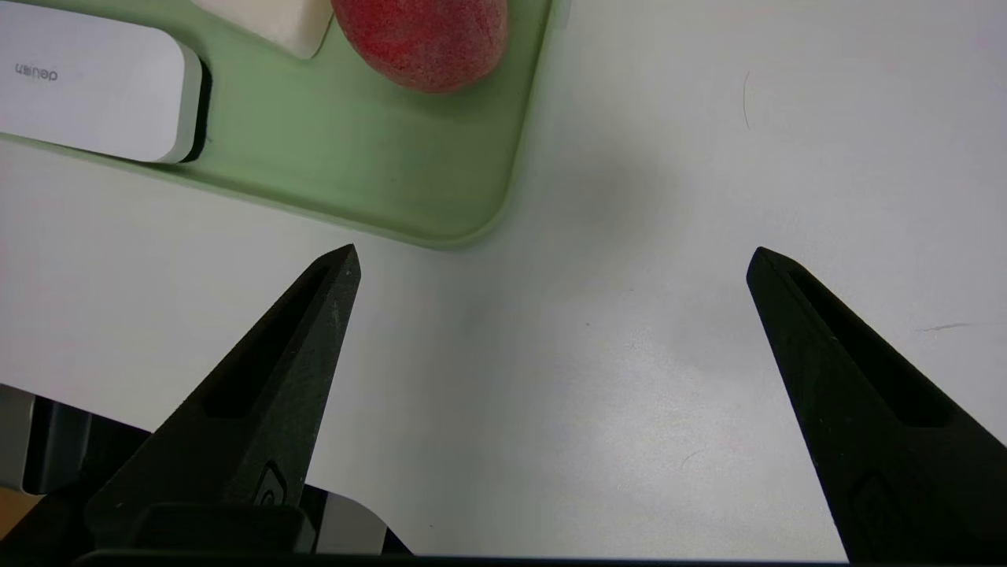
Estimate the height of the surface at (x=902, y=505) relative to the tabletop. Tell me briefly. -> Its height is 16.8 centimeters.
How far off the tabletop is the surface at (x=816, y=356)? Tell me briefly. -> It's 14.6 centimeters up.
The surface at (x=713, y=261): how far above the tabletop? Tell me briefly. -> It's 0.0 centimeters up.
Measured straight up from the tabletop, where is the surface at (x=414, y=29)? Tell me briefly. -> Its height is 6.3 centimeters.
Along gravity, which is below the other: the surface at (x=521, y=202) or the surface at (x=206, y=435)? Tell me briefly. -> It's the surface at (x=521, y=202).
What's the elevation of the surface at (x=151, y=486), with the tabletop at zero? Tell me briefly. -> Its height is 18.9 centimeters.
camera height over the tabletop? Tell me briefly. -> The camera is at 24.1 centimeters.
